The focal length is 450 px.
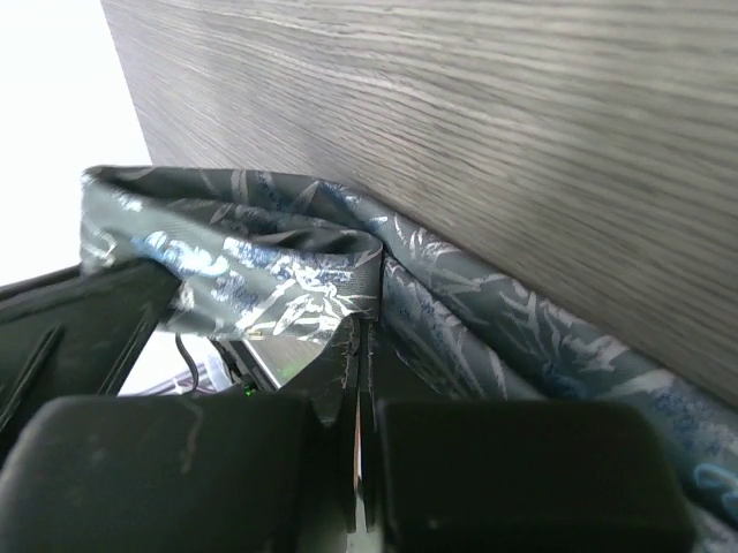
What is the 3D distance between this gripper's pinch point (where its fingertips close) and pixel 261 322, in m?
0.034

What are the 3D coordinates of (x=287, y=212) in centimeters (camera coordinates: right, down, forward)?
(-2.8, -2.2, 15.4)

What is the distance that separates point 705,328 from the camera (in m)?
0.073

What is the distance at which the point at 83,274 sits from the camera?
14.4cm

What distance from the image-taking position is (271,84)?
0.555 feet

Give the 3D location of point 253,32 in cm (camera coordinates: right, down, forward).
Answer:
(-4.3, -9.0, 16.5)

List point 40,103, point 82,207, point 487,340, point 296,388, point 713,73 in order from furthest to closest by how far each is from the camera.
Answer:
point 40,103 → point 82,207 → point 487,340 → point 296,388 → point 713,73

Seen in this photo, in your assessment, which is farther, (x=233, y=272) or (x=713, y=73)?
(x=233, y=272)

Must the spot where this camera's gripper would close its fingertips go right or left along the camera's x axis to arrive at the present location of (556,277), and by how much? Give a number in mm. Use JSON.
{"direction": "right", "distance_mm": 42}

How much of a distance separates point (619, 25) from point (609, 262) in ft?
0.128

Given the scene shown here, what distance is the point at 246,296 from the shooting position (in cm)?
14.7

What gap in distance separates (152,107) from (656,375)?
378 millimetres

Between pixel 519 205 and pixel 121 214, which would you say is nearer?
pixel 519 205

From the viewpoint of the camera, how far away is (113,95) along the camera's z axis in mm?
458

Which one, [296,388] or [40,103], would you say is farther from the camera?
[40,103]

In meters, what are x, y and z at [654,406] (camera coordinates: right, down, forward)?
(0.052, 0.024, 0.081)

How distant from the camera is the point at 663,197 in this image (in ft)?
0.233

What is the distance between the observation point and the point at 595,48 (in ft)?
0.233

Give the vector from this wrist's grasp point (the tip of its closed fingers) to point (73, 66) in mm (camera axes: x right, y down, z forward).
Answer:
(-281, -218, 277)

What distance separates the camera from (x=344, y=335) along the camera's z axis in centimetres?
12.6

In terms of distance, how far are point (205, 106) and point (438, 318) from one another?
19.3 centimetres

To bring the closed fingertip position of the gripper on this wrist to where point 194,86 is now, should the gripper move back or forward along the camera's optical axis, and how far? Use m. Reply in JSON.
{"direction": "forward", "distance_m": 0.096}

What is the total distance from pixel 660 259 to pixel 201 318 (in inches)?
5.29

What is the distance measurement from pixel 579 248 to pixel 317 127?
3.87 inches

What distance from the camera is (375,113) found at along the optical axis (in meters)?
0.124

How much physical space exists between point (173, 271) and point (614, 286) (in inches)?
4.98

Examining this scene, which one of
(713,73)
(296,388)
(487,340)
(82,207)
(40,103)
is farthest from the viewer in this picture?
(40,103)
